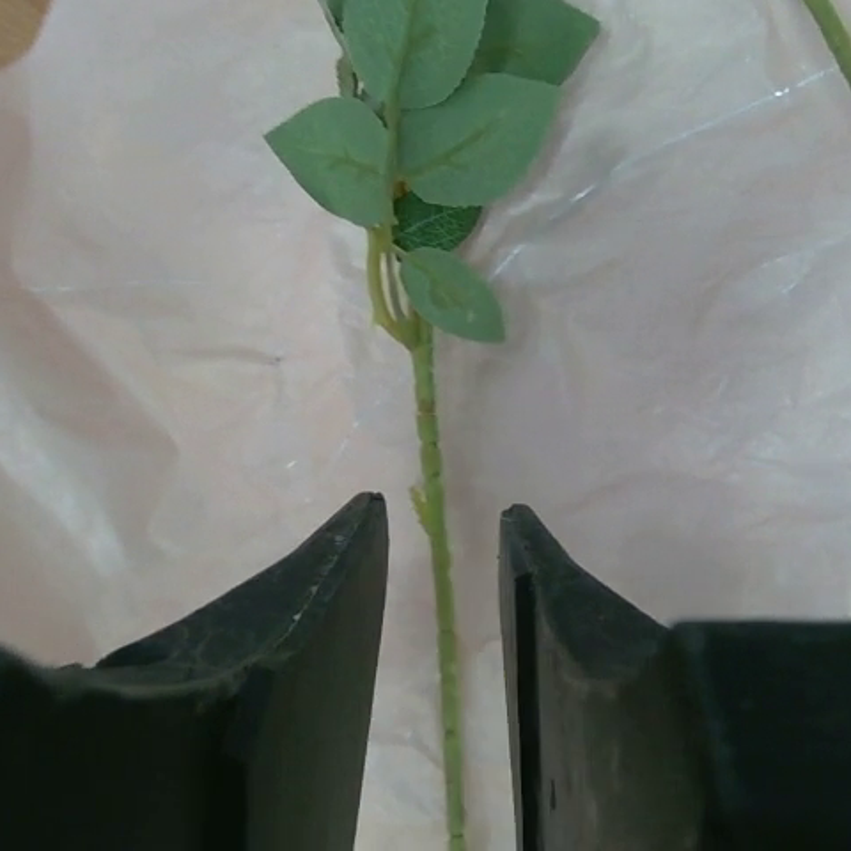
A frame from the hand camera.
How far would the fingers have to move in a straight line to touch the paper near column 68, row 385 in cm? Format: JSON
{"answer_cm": 16.1}
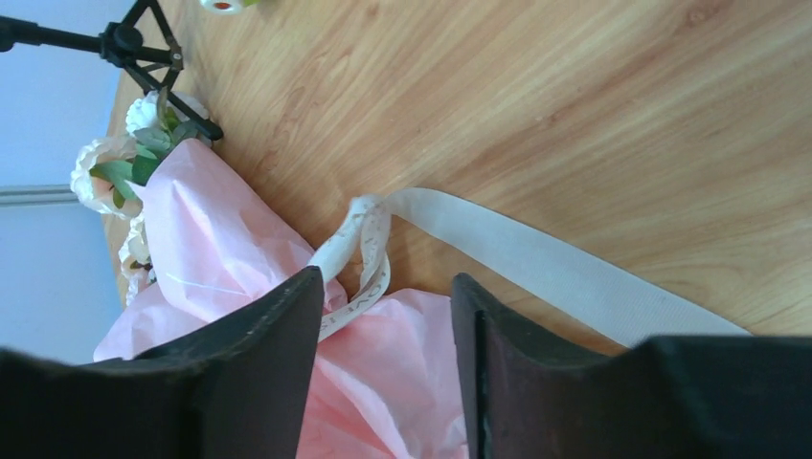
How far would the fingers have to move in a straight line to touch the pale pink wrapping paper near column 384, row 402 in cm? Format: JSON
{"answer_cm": 6.3}
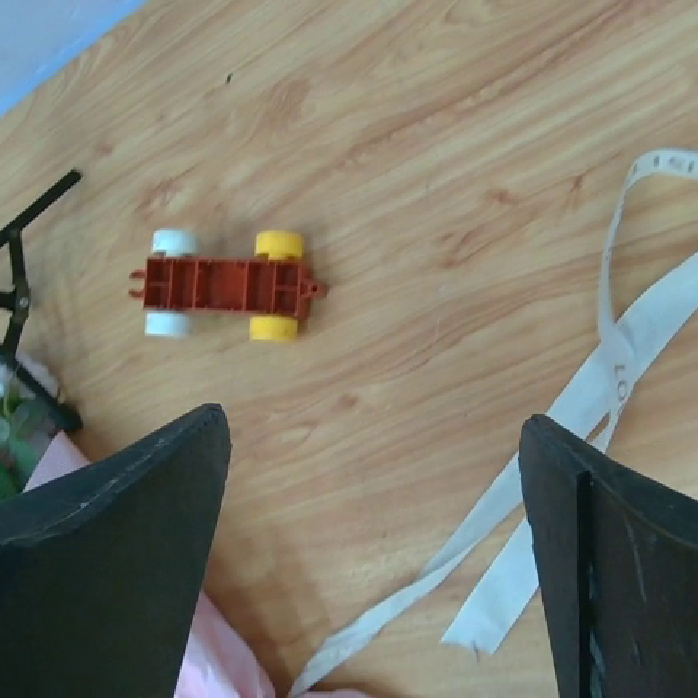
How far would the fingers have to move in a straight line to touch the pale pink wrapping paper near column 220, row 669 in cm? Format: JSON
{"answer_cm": 24.7}
